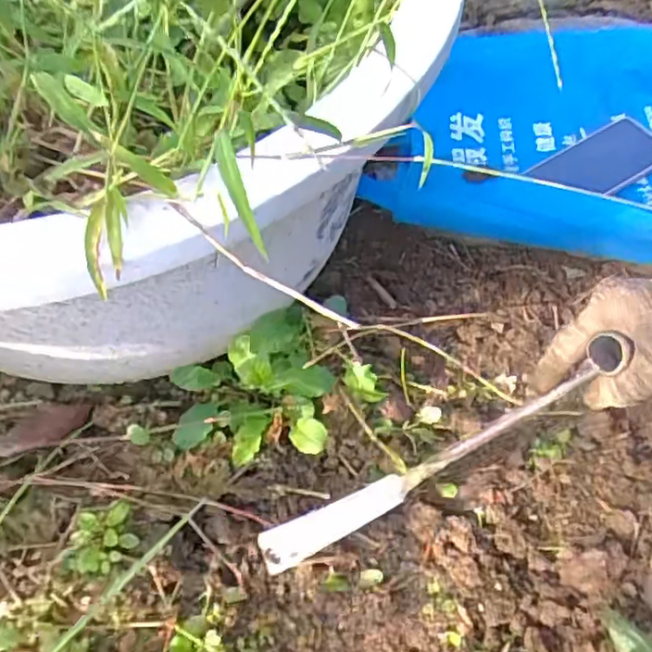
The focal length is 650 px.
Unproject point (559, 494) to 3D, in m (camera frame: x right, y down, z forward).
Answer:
(0.208, 0.149, 0.572)

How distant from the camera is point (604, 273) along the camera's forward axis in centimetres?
67.6

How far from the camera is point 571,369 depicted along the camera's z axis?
432mm

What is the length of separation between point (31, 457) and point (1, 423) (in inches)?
2.00

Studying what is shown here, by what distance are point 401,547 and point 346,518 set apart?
0.248 ft

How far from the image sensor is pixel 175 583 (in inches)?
20.34

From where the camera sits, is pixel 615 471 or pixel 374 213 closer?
pixel 615 471

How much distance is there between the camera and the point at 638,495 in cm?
57.2

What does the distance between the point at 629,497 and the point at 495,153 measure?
40.0cm

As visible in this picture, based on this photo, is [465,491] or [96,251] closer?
[96,251]

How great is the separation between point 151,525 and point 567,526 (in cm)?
34.3

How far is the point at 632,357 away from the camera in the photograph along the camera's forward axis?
0.39 m

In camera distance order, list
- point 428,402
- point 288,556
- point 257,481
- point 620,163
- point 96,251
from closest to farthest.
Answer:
point 96,251
point 288,556
point 257,481
point 428,402
point 620,163

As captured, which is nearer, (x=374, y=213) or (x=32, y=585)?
(x=32, y=585)

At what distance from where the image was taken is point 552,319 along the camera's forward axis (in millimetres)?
668

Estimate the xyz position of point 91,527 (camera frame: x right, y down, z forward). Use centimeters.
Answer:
(-17.2, 14.8, 50.3)

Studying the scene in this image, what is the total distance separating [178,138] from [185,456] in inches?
13.12

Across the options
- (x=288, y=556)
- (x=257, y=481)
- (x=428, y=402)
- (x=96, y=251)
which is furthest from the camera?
(x=428, y=402)

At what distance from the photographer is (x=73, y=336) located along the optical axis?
462 mm

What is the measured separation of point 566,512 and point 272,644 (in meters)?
0.27

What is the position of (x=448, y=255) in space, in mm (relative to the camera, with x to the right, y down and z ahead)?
(135, -78, 705)

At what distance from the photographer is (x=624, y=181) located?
2.260ft

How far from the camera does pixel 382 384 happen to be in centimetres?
61.0
